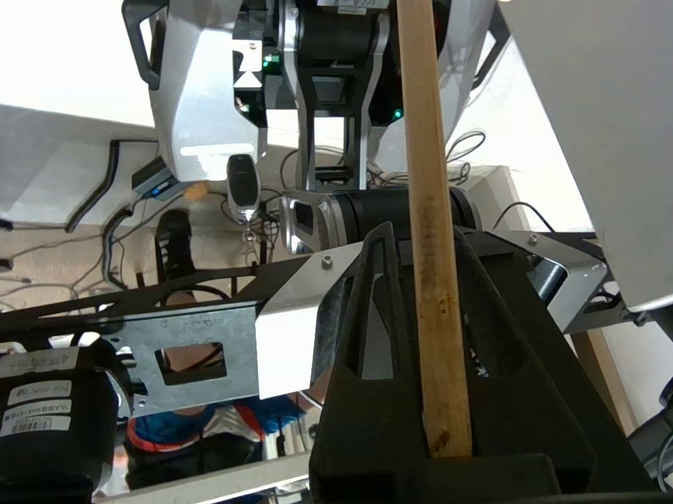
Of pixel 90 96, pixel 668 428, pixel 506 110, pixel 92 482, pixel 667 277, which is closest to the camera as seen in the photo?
pixel 667 277

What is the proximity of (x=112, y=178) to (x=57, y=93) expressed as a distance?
30.0 cm

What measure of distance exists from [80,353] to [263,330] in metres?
0.133

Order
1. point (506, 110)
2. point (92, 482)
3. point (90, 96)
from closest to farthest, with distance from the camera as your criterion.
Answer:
point (92, 482), point (90, 96), point (506, 110)

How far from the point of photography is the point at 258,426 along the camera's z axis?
152.4 centimetres

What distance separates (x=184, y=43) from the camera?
0.633 meters

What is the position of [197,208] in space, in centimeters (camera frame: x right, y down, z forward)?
(-42.8, -13.5, 144.8)

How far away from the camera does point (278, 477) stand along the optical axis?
842 mm

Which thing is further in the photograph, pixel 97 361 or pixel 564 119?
pixel 97 361

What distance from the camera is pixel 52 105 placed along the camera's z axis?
1006 mm

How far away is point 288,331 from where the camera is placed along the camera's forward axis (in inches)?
15.18

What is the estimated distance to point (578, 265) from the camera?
439mm

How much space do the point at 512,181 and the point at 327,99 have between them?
98.3 cm

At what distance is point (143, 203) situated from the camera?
4.500 feet

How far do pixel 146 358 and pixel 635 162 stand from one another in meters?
0.370

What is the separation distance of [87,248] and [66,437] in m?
1.406

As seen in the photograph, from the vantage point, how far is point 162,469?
1354 millimetres

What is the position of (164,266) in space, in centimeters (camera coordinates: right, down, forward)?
(-53.3, 4.5, 146.4)

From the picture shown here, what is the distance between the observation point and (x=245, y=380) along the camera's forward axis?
0.430m

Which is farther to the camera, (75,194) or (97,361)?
(75,194)

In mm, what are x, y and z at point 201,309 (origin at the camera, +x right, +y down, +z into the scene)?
(-104, 45, 362)

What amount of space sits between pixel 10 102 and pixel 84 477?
93.7 cm
